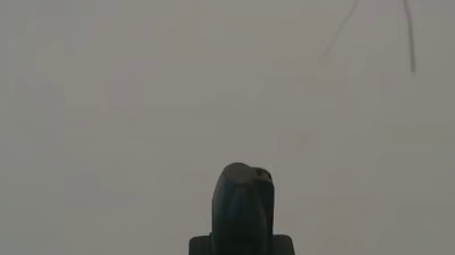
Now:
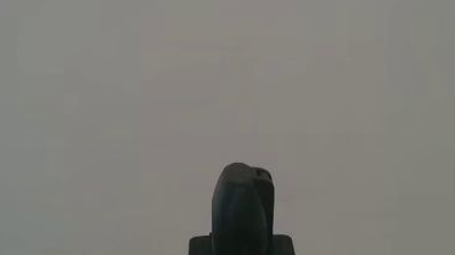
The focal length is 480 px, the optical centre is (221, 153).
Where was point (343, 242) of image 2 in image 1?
out of view
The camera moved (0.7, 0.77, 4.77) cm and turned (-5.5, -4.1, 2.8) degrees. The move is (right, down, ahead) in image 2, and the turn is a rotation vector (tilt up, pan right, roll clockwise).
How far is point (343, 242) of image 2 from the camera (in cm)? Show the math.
In image 1: out of view, so can't triangulate
Depth by eye ≈ 51.2 cm
